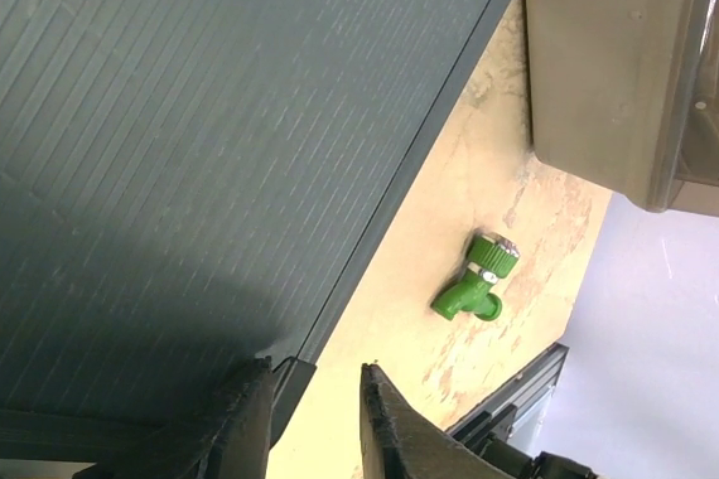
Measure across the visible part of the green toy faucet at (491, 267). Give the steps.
Real span: about 7.0 cm
Opposite edges: (464, 311), (509, 241)
Span in the image = sqrt((509 - 464)^2 + (311 - 241)^2) = 83 px
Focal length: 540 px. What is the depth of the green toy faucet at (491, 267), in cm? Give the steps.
Depth = focal length * real span / span in the image = 540 * 7.0 / 83 = 45.5 cm
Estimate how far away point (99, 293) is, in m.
0.102
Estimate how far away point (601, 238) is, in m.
0.814
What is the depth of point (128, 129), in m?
0.095
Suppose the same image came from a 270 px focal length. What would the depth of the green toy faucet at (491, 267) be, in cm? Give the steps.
Depth = focal length * real span / span in the image = 270 * 7.0 / 83 = 22.8 cm
